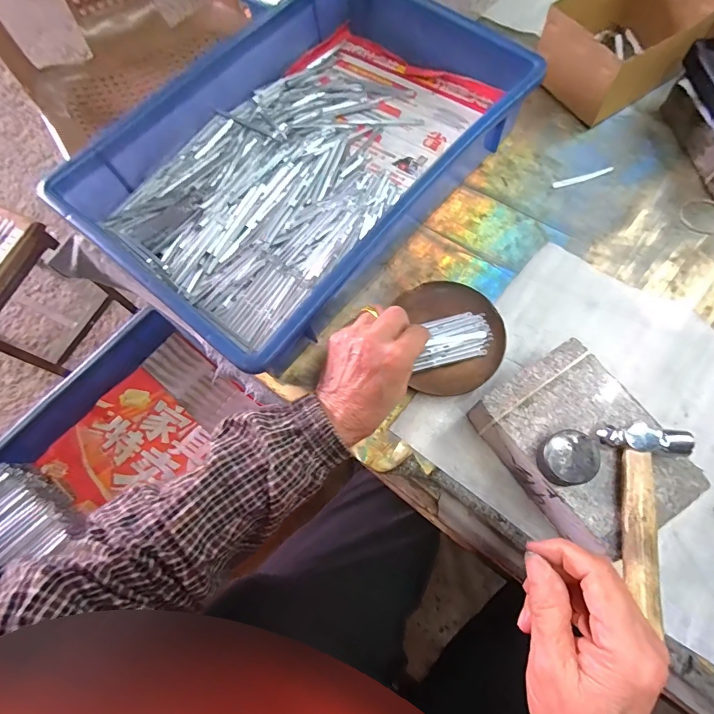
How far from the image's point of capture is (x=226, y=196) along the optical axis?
0.440 meters

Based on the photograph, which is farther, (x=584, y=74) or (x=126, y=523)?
(x=584, y=74)

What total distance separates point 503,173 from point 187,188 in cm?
34.0

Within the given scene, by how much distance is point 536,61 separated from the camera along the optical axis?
42.1 cm

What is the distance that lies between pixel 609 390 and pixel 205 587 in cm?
33.3

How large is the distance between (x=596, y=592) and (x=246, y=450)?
0.795 ft

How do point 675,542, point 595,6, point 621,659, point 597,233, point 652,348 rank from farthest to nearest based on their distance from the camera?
point 595,6, point 597,233, point 652,348, point 675,542, point 621,659

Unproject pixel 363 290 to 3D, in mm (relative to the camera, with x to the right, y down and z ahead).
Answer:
(9, -66, 426)

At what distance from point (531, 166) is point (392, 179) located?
160 millimetres

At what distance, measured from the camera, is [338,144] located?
1.565 feet

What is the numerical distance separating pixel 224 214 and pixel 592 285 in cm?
37.7

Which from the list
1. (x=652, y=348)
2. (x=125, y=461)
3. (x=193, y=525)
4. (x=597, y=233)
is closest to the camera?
(x=193, y=525)

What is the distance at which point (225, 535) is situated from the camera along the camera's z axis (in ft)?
0.947

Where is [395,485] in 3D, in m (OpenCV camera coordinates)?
(0.037, 0.121, 0.366)

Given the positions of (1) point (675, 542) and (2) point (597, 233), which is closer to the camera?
(1) point (675, 542)

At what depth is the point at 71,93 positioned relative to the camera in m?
0.748

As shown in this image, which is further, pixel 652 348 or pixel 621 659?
pixel 652 348

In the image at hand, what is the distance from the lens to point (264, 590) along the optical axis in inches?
15.11

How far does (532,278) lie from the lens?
41.0 centimetres

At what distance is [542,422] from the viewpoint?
0.300m

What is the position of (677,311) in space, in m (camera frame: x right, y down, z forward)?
(0.310, -0.043, 0.372)

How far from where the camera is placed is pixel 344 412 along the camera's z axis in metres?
0.311

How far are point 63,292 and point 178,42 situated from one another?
2.179 feet
